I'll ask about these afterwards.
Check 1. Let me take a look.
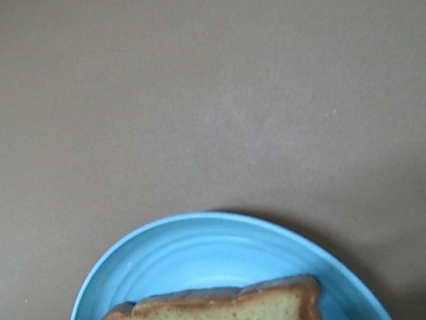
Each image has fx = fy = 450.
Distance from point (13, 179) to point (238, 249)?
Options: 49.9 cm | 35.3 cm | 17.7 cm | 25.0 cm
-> 17.7 cm
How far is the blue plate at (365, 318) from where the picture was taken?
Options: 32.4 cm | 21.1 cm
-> 21.1 cm
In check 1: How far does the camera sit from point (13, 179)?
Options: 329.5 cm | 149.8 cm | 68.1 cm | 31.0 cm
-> 31.0 cm
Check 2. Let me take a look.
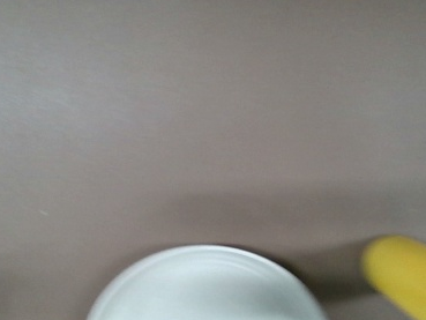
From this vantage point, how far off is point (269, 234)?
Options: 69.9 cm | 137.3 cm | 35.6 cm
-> 35.6 cm
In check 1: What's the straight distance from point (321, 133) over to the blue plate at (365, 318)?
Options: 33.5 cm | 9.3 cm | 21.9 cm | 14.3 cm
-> 9.3 cm
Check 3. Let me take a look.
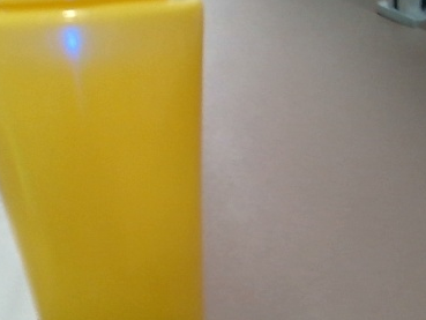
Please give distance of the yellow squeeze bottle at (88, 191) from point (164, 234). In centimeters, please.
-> 1.6 cm
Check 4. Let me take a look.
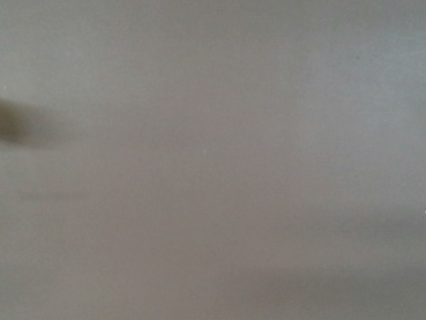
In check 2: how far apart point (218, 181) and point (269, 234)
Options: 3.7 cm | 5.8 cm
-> 5.8 cm
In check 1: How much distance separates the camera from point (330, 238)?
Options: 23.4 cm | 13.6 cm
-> 23.4 cm
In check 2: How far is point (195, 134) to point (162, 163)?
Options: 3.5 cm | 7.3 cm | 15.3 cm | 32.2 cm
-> 3.5 cm
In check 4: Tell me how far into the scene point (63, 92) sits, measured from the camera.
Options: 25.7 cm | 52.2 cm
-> 52.2 cm
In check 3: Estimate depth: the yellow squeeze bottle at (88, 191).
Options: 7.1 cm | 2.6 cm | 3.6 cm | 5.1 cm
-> 7.1 cm
